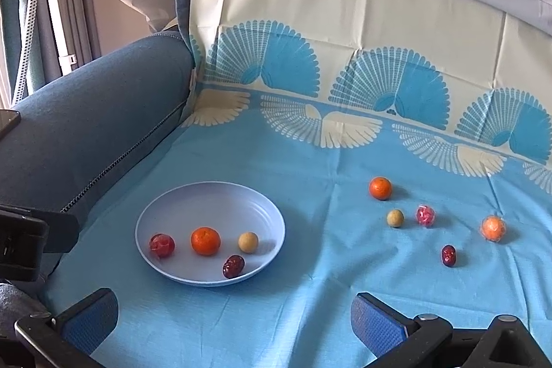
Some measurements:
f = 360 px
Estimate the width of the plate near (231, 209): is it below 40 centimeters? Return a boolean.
True

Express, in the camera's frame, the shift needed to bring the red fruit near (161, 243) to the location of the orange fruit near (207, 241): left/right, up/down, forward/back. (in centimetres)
5.8 centimeters right, then 0.2 centimeters up, then 0.6 centimeters forward.

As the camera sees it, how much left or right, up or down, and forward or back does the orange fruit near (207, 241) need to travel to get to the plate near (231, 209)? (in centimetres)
3.0 centimeters right, then 4.1 centimeters up, then 7.5 centimeters forward.

